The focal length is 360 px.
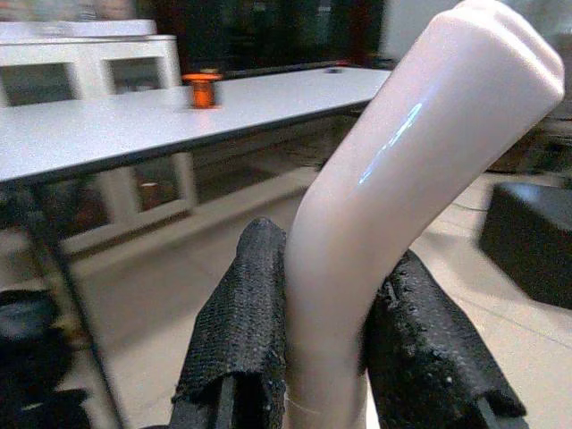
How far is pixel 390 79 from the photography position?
2.60 inches

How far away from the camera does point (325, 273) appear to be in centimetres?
6.7

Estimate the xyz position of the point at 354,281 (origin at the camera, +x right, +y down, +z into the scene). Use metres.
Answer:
(0.012, 0.013, 0.066)

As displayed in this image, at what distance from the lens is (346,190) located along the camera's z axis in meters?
0.064

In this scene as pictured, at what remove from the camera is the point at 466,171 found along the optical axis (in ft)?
0.204

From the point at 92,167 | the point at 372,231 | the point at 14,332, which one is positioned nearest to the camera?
the point at 372,231

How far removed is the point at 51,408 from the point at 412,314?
102.6 cm

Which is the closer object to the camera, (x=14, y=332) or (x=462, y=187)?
(x=462, y=187)

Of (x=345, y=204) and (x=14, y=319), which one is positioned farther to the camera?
(x=14, y=319)

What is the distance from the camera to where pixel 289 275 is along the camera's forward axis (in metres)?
0.072

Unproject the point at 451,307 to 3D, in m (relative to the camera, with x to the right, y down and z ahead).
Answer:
(0.029, 0.017, 0.064)

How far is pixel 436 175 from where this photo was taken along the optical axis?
6.1 centimetres

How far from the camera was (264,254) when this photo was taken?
0.074 m

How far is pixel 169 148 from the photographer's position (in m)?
0.659

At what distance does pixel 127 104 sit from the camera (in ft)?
3.249

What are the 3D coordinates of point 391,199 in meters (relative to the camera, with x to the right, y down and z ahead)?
(0.018, -0.002, 0.062)

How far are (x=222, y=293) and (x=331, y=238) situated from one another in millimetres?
22

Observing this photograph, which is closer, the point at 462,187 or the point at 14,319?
the point at 462,187

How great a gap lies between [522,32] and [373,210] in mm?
39

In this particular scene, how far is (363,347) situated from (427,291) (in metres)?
0.019

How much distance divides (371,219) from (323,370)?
0.035 m

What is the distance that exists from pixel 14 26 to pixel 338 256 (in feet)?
4.836

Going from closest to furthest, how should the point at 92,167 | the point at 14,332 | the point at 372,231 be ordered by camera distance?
the point at 372,231
the point at 92,167
the point at 14,332
